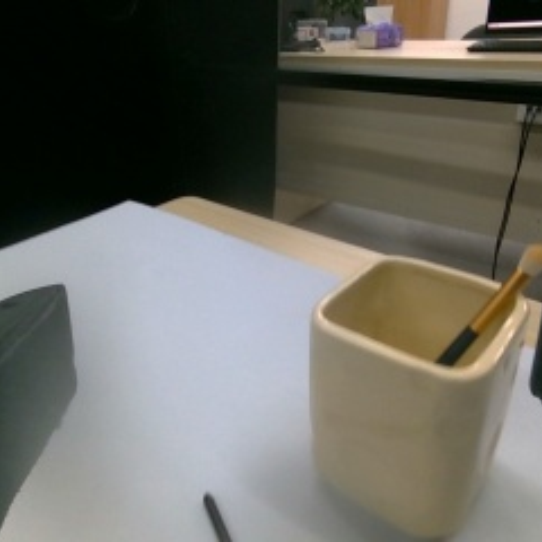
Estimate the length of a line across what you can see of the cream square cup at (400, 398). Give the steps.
True size ≈ 12.8 cm
Edges: (372, 510), (434, 265)
Apparent size = √((434 − 372)² + (510 − 265)²) = 253 px
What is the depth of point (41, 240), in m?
0.582
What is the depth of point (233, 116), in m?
1.410
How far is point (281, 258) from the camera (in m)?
0.508
